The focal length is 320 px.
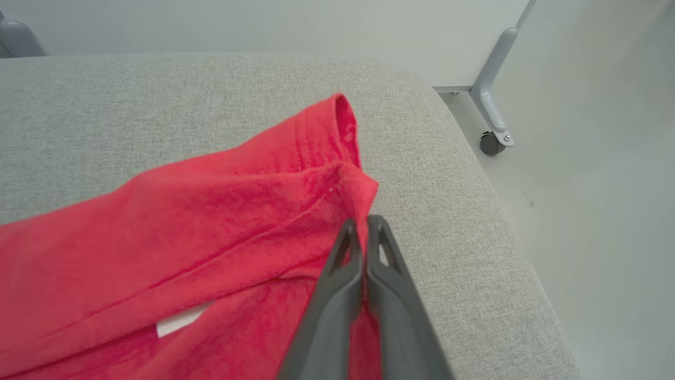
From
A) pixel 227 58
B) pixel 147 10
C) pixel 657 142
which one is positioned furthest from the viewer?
pixel 657 142

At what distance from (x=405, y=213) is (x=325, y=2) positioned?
502 mm

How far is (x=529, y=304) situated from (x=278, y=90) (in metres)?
0.267

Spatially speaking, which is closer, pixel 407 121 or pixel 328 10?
pixel 407 121

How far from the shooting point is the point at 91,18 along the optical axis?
53.4 cm

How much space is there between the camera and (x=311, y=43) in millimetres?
645

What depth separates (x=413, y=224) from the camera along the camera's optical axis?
0.769 ft

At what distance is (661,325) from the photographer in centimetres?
60.2

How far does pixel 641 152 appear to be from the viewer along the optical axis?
33.97 inches

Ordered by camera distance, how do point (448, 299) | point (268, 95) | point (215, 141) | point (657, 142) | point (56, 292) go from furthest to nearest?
point (657, 142), point (268, 95), point (215, 141), point (448, 299), point (56, 292)

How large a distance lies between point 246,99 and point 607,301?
815mm

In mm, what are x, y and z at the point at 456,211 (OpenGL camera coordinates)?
(96, -17, -253)

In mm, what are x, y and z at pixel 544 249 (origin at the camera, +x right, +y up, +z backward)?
(477, -138, -710)

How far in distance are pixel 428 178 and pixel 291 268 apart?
0.527ft

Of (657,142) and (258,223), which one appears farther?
(657,142)

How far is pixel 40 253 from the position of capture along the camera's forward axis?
0.155m

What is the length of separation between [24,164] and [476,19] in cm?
75.4

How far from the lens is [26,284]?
14.7 cm

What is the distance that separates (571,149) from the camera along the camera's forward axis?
86.9cm

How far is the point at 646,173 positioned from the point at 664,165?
7.4 centimetres

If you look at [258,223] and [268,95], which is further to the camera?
[268,95]

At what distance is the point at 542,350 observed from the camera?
0.663ft

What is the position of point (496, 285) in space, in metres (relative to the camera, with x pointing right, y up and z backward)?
(0.115, -0.069, -0.222)
